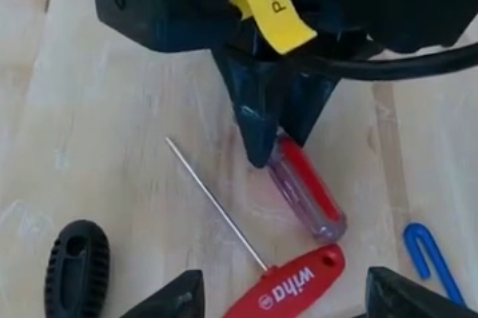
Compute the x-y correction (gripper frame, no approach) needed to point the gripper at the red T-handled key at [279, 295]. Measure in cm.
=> 0.7 centimetres right / 5.6 centimetres down.
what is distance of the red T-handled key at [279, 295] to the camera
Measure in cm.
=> 21.4 centimetres.
